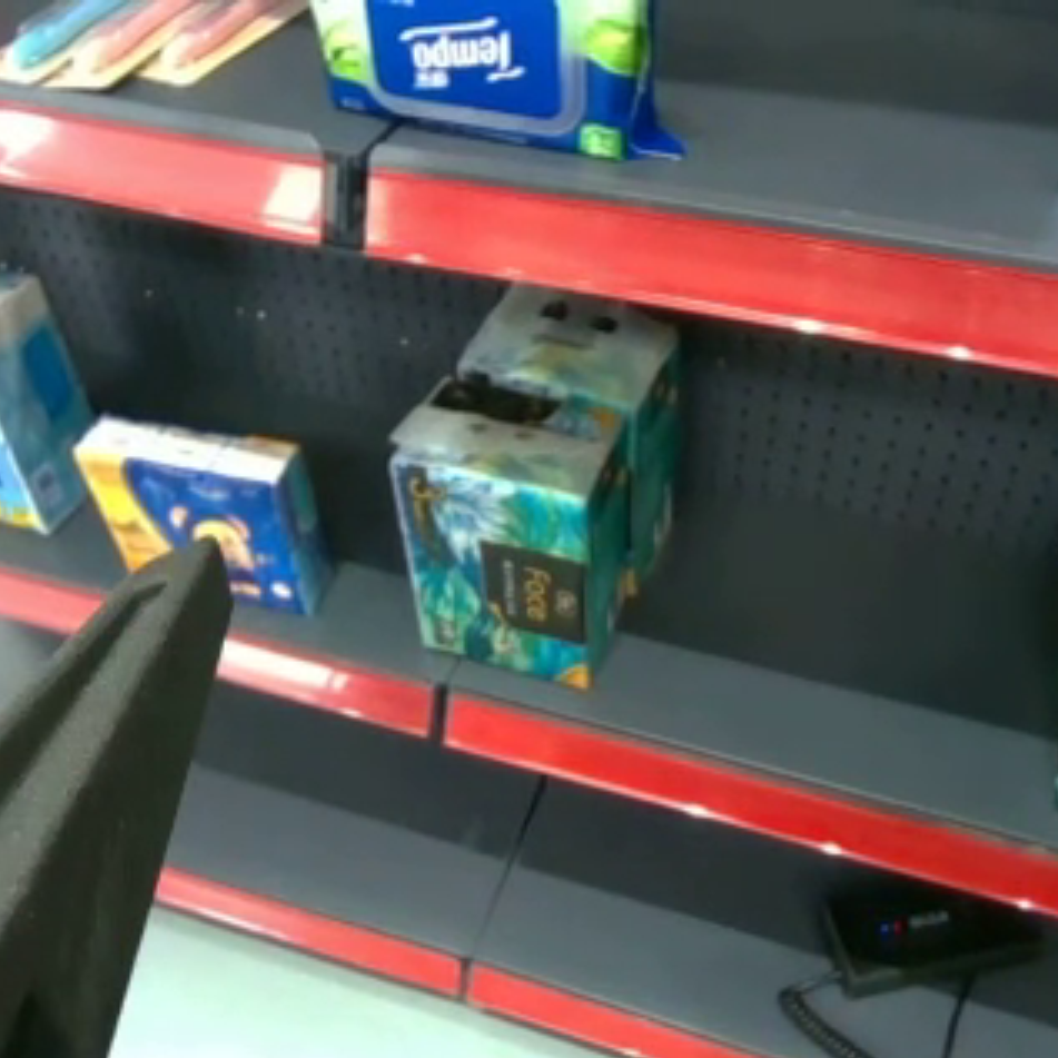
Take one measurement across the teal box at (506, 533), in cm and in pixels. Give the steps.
Actual size: about 19.4 cm
Edges: (497, 667), (516, 394)
Size in the image = sqrt((516 - 497)^2 + (667 - 394)^2) = 274 px
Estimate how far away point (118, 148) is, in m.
0.541
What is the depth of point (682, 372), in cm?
84.7
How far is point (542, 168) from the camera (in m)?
0.496
